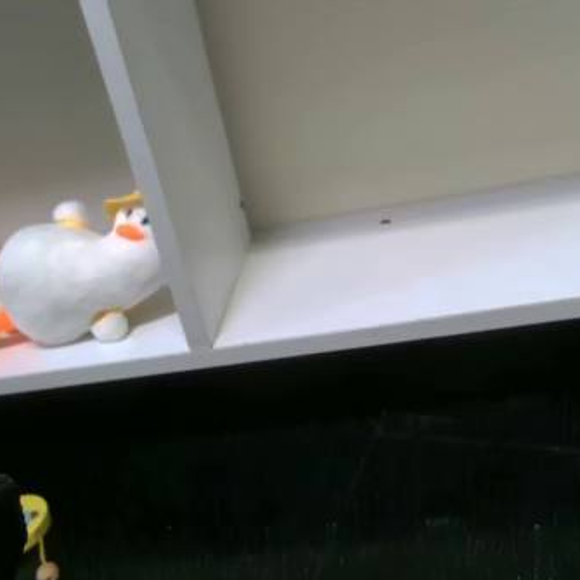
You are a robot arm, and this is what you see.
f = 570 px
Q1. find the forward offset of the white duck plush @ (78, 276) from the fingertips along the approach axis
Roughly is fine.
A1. 24cm

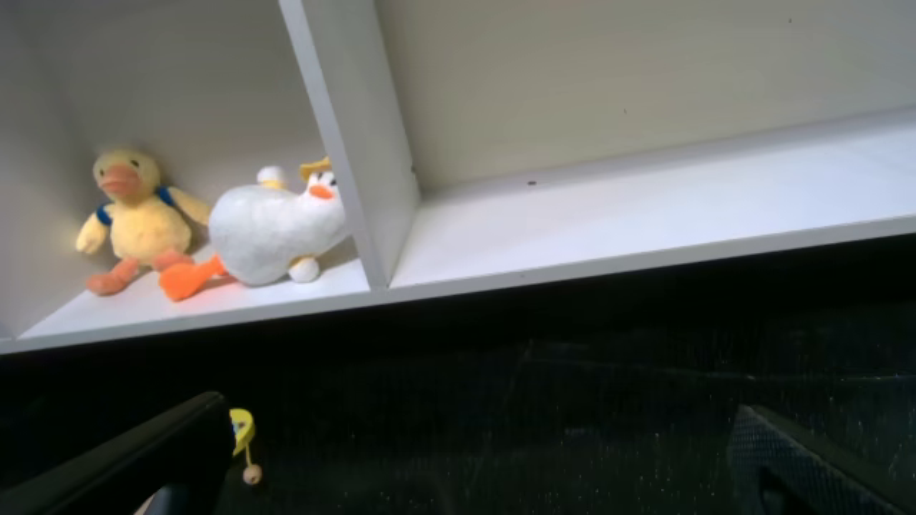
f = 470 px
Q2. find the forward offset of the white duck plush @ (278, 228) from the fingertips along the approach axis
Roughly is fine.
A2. 24cm

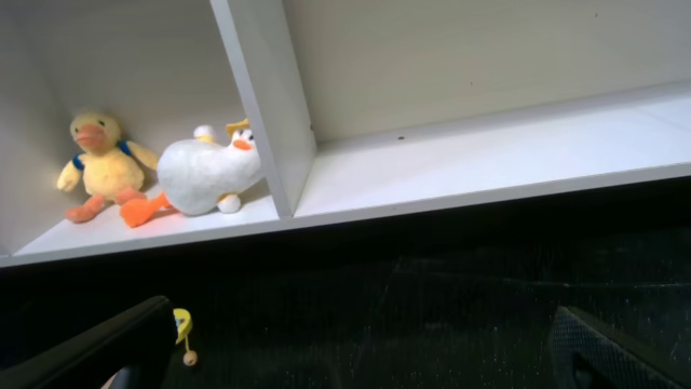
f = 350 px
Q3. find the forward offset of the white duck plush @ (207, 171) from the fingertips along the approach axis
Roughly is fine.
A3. 24cm

